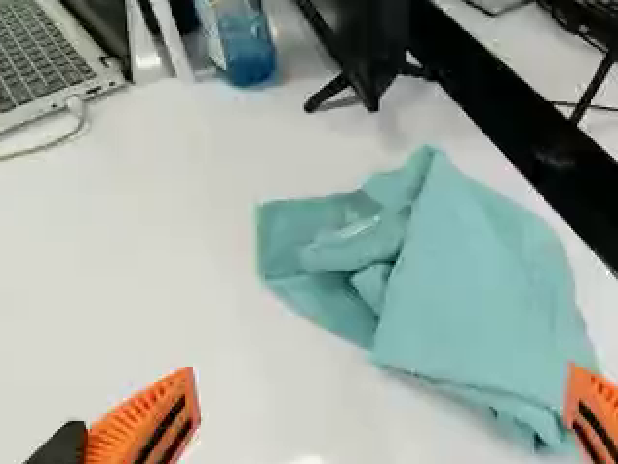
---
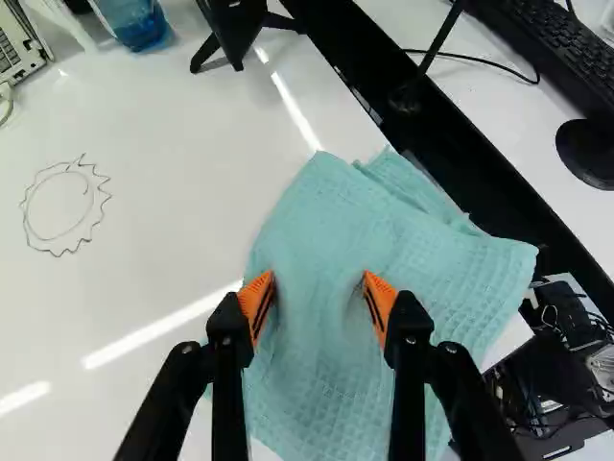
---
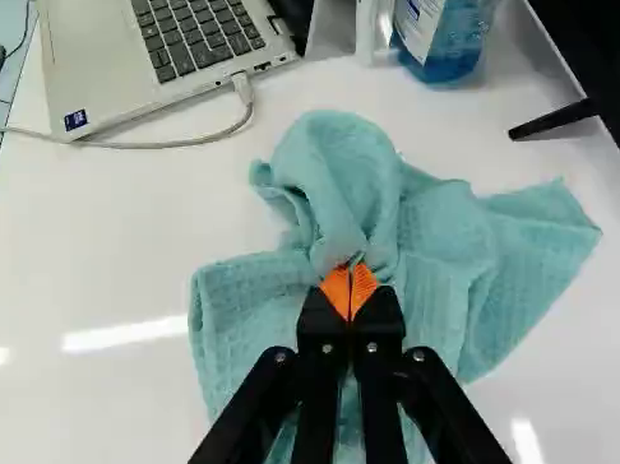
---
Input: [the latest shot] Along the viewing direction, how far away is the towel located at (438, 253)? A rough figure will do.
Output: Approx. 0.19 m.
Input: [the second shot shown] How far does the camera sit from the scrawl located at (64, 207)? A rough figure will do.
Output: Approx. 0.23 m.
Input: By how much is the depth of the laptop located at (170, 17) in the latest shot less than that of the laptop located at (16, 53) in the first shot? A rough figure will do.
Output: 0.30 m.
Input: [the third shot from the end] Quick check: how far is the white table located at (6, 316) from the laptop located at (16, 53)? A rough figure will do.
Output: Approx. 0.38 m.
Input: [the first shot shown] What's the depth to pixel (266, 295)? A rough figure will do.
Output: Approx. 0.37 m.
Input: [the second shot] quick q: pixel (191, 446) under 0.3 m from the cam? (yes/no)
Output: Yes.
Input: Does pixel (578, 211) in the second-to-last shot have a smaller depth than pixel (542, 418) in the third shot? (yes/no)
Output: No.
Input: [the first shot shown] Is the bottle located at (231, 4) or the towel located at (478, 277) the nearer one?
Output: The towel.
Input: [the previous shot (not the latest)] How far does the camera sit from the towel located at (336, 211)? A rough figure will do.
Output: Approx. 0.21 m.
